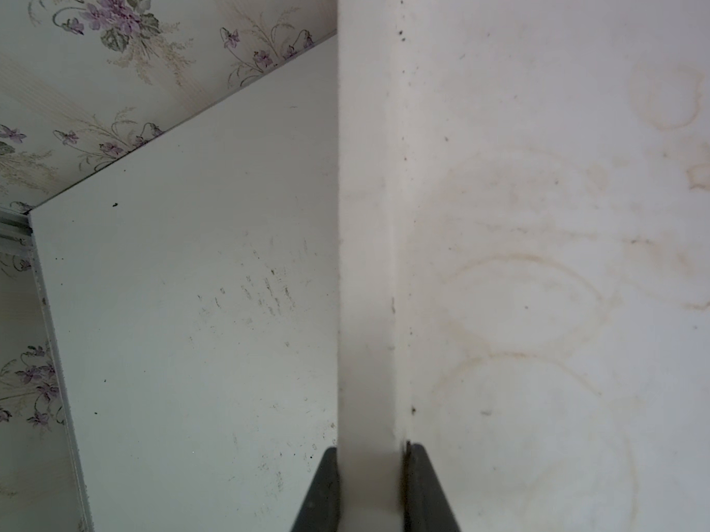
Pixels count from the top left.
1. What's the range from the camera to pixel <514, 324>?
a) 17.9 centimetres
b) 28.3 centimetres
c) 7.2 centimetres
d) 11.3 centimetres
d
2. Pixel <263, 353> or the white drawer cabinet @ <365, 283>, which one's closer?
a) the white drawer cabinet @ <365, 283>
b) pixel <263, 353>
a
3. Which is the far one, pixel <447, 522> or pixel <640, 422>?
a) pixel <640, 422>
b) pixel <447, 522>
a
4. What's the camera depth reading for pixel <693, 419>?
a) 10.1 centimetres
b) 5.3 centimetres
a
5. Taking depth into account, what's the distance between the white drawer cabinet @ <365, 283> and pixel <263, 353>?
a) 32.9 centimetres
b) 52.7 centimetres
a
6. please estimate depth for pixel <27, 137>
a) 75.8 centimetres
b) 43.8 centimetres
b
7. Between pixel <645, 452> and pixel <27, 137>, how far is it?
a) 18.9 centimetres
b) 34.1 centimetres
c) 61.4 centimetres
c
8. What's the distance to pixel <645, 452> from the camera position?
a) 6.0 centimetres
b) 17.2 centimetres
c) 10.2 centimetres
c
